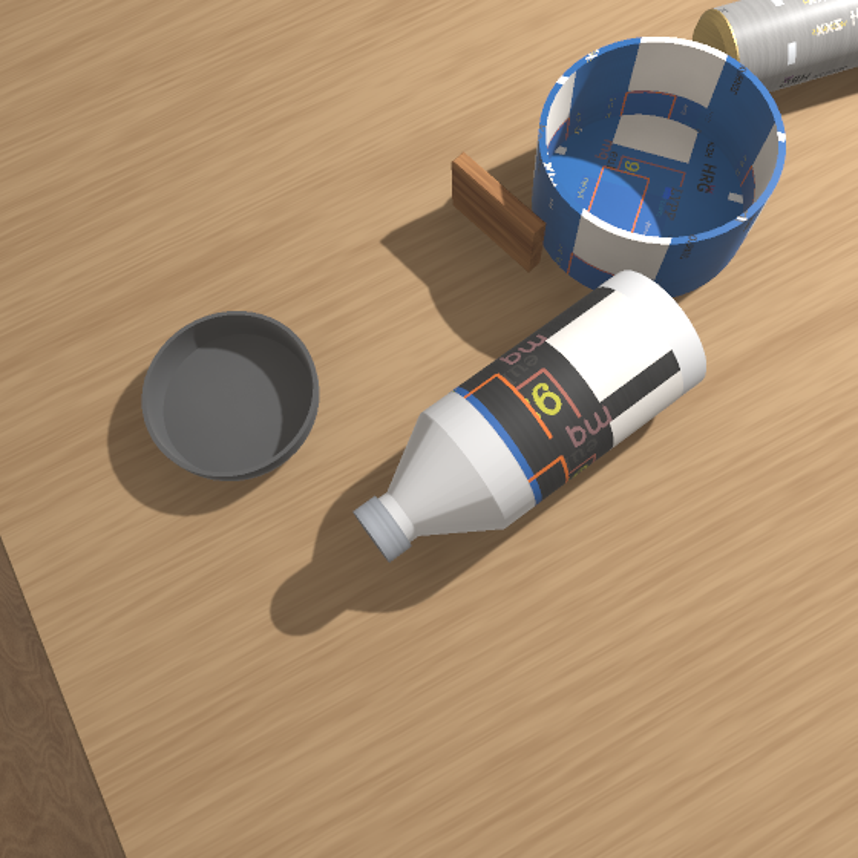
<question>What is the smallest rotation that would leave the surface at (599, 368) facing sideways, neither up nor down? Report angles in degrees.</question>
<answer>Approx. 79 deg</answer>
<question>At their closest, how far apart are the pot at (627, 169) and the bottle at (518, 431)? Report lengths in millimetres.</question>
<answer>Approx. 8 mm</answer>
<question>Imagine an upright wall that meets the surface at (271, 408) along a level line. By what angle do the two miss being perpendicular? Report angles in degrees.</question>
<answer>Approx. 0 deg</answer>
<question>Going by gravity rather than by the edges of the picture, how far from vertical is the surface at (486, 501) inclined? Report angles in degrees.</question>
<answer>Approx. 37 deg</answer>
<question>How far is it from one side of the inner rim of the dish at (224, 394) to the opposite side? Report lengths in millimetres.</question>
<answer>Approx. 88 mm</answer>
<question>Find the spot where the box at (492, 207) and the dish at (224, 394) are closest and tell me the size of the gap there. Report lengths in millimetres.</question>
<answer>Approx. 123 mm</answer>
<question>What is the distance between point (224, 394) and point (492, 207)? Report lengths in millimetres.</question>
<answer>Approx. 177 mm</answer>
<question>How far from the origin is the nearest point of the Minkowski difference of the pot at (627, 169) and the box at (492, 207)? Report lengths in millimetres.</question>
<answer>Approx. 7 mm</answer>
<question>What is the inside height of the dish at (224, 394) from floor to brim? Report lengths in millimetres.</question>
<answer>Approx. 19 mm</answer>
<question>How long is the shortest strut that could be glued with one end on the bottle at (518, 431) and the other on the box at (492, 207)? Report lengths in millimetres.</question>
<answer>Approx. 43 mm</answer>
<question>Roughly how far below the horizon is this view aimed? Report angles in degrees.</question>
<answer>Approx. 72 deg</answer>
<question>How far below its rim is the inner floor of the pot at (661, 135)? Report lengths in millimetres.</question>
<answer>Approx. 59 mm</answer>
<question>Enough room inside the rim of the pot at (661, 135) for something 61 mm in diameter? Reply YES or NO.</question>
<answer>YES</answer>
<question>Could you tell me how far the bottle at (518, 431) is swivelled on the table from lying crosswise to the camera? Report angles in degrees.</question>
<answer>Approx. 36 deg</answer>
